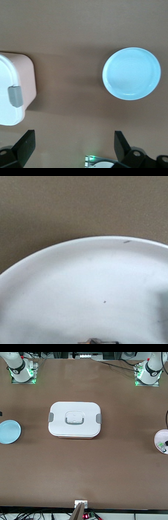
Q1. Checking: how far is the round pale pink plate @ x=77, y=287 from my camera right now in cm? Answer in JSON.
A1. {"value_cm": 17}

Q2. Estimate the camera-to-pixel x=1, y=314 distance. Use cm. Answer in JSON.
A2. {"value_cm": 17}

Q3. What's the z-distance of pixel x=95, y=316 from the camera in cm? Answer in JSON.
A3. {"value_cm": 17}

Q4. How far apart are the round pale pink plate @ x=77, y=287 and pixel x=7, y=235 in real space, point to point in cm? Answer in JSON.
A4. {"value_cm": 5}

